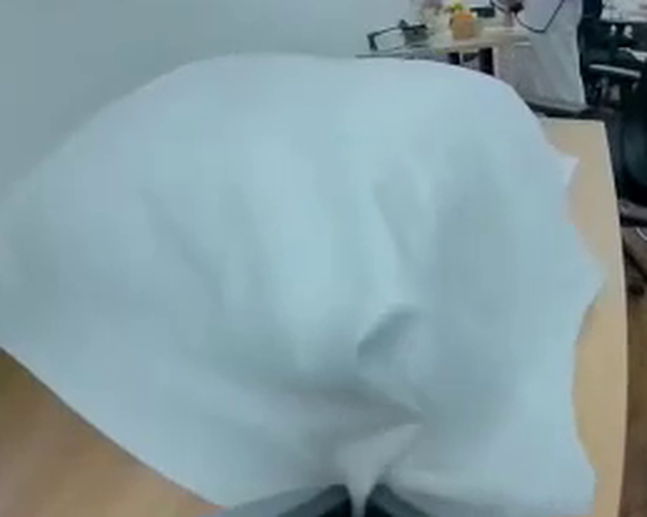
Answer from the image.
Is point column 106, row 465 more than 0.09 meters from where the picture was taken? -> yes
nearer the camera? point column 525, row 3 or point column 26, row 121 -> Depth-wise, of point column 525, row 3 and point column 26, row 121, the nearer is point column 26, row 121.
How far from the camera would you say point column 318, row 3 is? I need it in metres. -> The depth of point column 318, row 3 is 2.260 meters.
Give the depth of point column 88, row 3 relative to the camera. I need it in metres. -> Along the camera's viewing axis, point column 88, row 3 is 1.171 meters out.
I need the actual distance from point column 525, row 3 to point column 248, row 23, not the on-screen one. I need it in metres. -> distance from point column 525, row 3 to point column 248, row 23 is roughly 1.338 meters
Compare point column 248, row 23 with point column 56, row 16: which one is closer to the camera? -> In the comparison between point column 248, row 23 and point column 56, row 16, the closer to the camera is point column 56, row 16.
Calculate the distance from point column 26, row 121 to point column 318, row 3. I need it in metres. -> The estimated distance from point column 318, row 3 to point column 26, row 121 is 1.918 meters.
